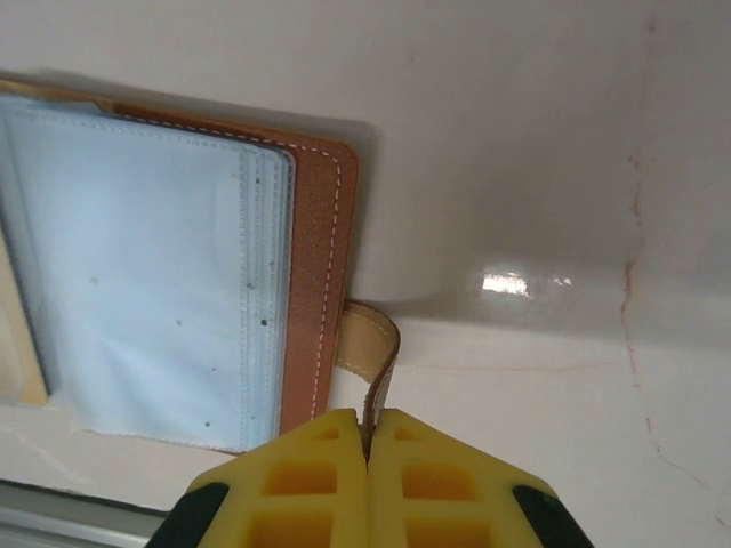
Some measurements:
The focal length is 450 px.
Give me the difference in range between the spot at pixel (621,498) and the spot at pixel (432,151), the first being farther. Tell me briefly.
0.032 m.
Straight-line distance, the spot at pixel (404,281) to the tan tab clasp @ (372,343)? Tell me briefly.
About 0.020 m, straight-line.
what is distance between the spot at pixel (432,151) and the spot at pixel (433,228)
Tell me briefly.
Around 0.018 m, point to point.
